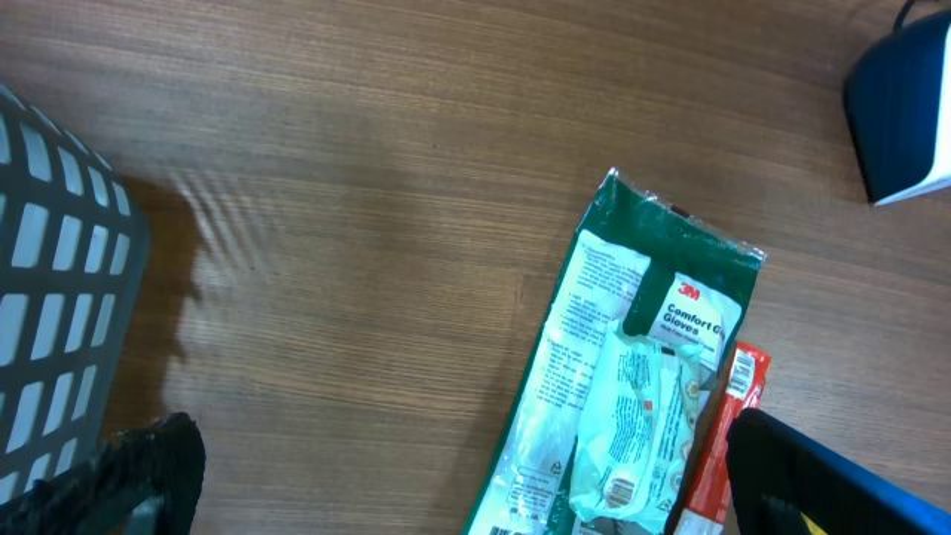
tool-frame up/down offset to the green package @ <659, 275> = down 3.0 inches
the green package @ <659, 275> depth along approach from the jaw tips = 8.6 inches
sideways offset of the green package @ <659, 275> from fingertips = right 4.8 inches
